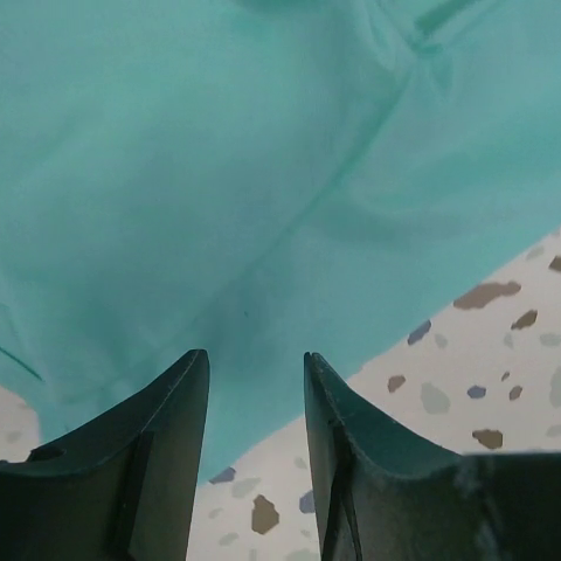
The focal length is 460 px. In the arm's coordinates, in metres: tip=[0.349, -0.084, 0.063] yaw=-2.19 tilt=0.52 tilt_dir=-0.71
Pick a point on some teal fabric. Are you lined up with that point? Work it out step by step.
Teal fabric: pixel (257, 181)
Going straight down, the gripper lands at: (253, 303)
Offset right in the picture ≈ 0.003 m
Offset up in the picture ≈ 0.051 m
Picture right, in the arm's axes = (cos(yaw), sin(yaw)) = (cos(-2.19), sin(-2.19)) = (-0.580, -0.814)
Picture up, in the arm's axes = (-sin(yaw), cos(yaw)) = (0.814, -0.580)
Move = offset right × picture right + offset up × picture up = 0.003 × (-0.580, -0.814) + 0.051 × (0.814, -0.580) = (0.040, -0.032) m
New position = tip + move = (0.349, -0.084) + (0.040, -0.032) = (0.389, -0.116) m
Length of the move = √(0.040² + (-0.032)²) = 0.051 m
Lined up (within 0.02 m)? 0.051 ≥ 0.02, so no
